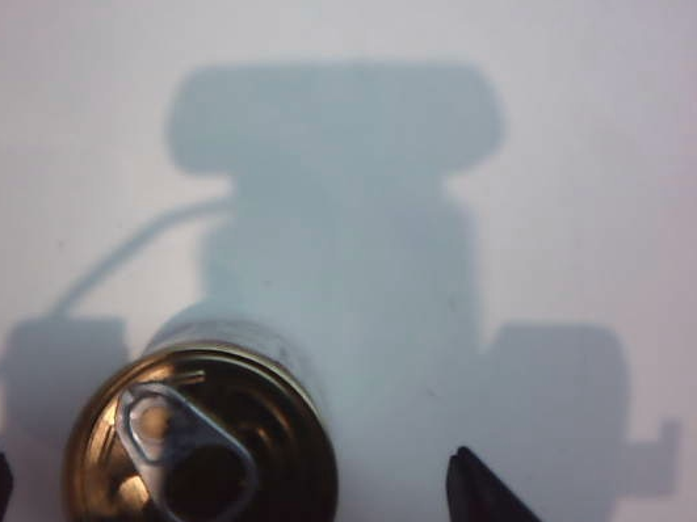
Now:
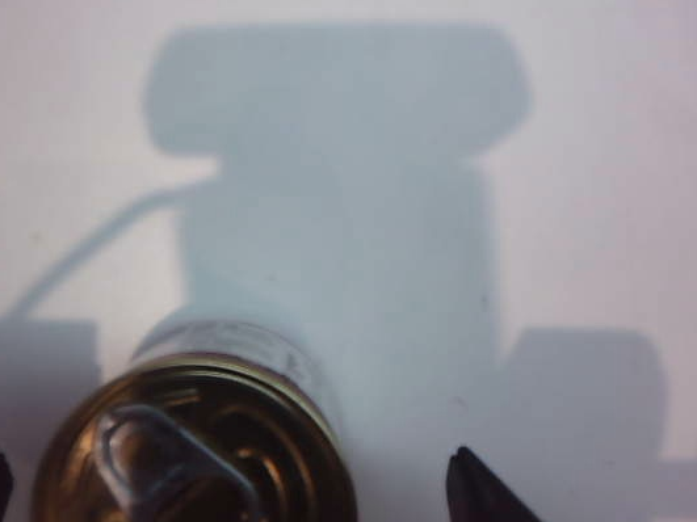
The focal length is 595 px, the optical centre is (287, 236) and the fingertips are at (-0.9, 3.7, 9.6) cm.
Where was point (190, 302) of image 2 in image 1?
[202, 302]
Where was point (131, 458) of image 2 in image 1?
[148, 429]
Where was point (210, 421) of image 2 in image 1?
[215, 399]
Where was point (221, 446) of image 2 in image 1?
[223, 420]
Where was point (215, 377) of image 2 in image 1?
[219, 360]
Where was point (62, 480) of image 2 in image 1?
[88, 449]
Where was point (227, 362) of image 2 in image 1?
[229, 348]
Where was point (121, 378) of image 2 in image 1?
[139, 361]
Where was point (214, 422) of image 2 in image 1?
[218, 400]
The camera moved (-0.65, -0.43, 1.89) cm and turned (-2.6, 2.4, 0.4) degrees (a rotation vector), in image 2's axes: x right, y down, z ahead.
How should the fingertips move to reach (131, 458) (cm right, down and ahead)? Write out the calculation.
Match in image 1: (148, 429)
Lens distortion: small
Without the rotation = (148, 429) rotated by (2.6, -2.4, -0.4) degrees = (125, 402)
Parallax in y = 402 - 458 = -56 px
Pixels from centre = 402 - 236 = 166 px
Depth = (focal length · move down - pixels from centre · move ahead) / parallax = (595 · (-0.43) - 166 · 1.89) / (-56) = (-255.85 - 313.74) / (-56) = -569.59 / (-56) = 10.2 cm
Right of the camera = (x - centre x) · depth / focal length = (131 - 287) · 10.2 / 595 = -2.7 cm
Down from the camera = (y - centre y) · depth / focal length = (458 - 236) · 10.2 / 595 = 3.8 cm
From the fingertips = (right, down, depth) - fingertips = (-2.7, 3.8, 10.2) - (-0.9, 3.7, 9.6) = (-1.8, 0.1, 0.6) cm
Between the fingers? yes
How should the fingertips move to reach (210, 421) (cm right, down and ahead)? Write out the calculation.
Match in image 1: (215, 399)
Lens distortion: small
Without the rotation = (215, 399) rotated by (2.6, -2.4, -0.4) degrees = (192, 372)
Parallax in y = 372 - 421 = -49 px
Pixels from centre = 372 - 236 = 136 px
Depth = (focal length · move down - pixels from centre · move ahead) / parallax = (595 · (-0.43) - 136 · 1.89) / (-49) = (-255.85 - 257.04) / (-49) = -512.89 / (-49) = 10.5 cm
Right of the camera = (x - centre x) · depth / focal length = (210 - 287) · 10.5 / 595 = -1.4 cm
Down from the camera = (y - centre y) · depth / focal length = (421 - 236) · 10.5 / 595 = 3.3 cm
From the fingertips = (right, down, depth) - fingertips = (-1.4, 3.3, 10.5) - (-0.9, 3.7, 9.6) = (-0.5, -0.4, 0.9) cm
Between the fingers? maybe
